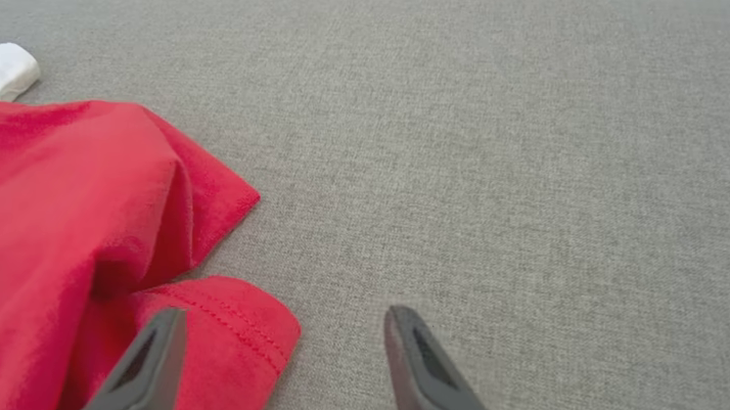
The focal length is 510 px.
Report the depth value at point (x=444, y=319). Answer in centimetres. 16
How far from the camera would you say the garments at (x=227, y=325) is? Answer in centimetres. 14
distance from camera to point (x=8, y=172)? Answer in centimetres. 19
